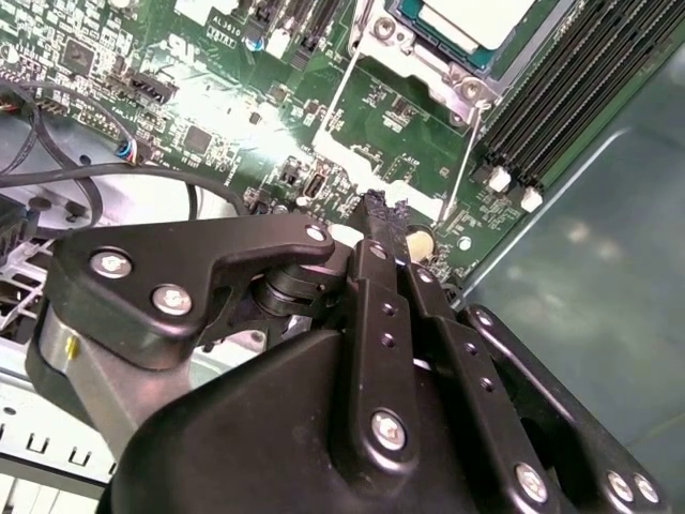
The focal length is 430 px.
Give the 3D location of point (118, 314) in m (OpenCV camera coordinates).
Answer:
(-0.034, 0.009, 0.065)

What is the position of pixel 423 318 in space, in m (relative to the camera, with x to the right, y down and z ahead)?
(0.021, 0.016, 0.106)

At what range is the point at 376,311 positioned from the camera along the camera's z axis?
90 mm

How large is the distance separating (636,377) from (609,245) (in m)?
0.056

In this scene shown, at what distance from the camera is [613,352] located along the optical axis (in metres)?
0.149

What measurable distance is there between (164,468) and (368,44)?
173 mm

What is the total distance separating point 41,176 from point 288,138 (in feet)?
0.371

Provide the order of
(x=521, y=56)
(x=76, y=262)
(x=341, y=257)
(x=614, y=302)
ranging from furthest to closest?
(x=521, y=56) > (x=614, y=302) > (x=341, y=257) > (x=76, y=262)

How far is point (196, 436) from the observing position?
55 mm

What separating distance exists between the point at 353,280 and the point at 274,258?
20 millimetres

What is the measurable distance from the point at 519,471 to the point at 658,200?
14.4 centimetres

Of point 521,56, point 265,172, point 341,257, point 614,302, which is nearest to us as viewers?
point 341,257

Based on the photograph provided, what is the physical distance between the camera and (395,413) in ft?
0.216

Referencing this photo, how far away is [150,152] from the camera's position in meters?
0.206

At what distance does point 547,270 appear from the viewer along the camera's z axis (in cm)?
19.6

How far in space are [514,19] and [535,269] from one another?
10.9 cm

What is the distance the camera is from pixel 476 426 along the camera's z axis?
0.073 meters

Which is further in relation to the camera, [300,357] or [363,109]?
[363,109]

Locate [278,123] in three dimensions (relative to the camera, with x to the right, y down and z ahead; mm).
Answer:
(-29, -61, 199)

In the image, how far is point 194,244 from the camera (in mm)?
86

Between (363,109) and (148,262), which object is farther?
(363,109)

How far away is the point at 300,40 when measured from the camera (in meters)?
0.169
